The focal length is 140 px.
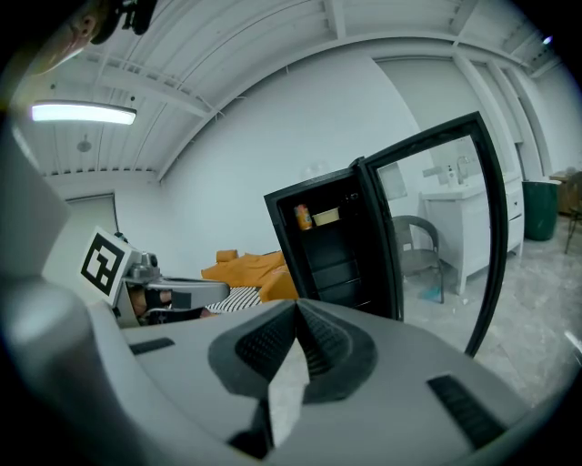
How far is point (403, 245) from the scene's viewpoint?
38.1 centimetres

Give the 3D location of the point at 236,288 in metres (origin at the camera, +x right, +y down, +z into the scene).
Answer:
(-0.687, 0.689, 1.499)

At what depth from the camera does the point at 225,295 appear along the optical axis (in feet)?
0.531

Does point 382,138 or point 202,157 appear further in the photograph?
point 202,157

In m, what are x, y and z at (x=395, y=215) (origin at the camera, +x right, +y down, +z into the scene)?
(0.320, -0.051, 0.379)

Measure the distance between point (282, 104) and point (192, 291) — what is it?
6.008ft

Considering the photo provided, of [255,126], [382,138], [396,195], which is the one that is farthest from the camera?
[255,126]

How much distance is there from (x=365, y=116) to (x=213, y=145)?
194.7 centimetres

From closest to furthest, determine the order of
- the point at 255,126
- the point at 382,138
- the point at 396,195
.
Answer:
1. the point at 396,195
2. the point at 382,138
3. the point at 255,126

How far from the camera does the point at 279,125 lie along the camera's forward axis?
1.259 meters

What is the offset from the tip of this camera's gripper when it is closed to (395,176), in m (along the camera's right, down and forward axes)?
(0.313, -0.221, 0.240)

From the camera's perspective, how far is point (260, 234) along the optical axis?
62.43 inches

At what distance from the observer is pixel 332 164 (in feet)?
3.745

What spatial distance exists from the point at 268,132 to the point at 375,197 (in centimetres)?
146.4

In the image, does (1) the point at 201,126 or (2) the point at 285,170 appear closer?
(2) the point at 285,170

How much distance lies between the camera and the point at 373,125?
0.955 metres

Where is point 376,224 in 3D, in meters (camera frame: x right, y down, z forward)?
(0.271, -0.023, 0.412)

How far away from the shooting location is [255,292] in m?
1.284

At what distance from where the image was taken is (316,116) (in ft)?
3.615

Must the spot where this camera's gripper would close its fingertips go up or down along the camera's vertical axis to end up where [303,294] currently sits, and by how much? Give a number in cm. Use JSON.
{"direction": "down", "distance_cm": 18.9}

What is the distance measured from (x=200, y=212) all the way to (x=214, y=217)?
32.8 centimetres

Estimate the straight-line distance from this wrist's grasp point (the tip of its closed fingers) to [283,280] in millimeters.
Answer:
1081

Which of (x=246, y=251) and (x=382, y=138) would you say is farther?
(x=246, y=251)

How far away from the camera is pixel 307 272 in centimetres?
66.9

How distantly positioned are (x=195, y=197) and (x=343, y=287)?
7.588 feet

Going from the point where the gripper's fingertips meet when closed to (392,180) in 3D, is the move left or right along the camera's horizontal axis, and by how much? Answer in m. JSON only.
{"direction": "right", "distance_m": 0.308}

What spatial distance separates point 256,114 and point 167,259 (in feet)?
10.883
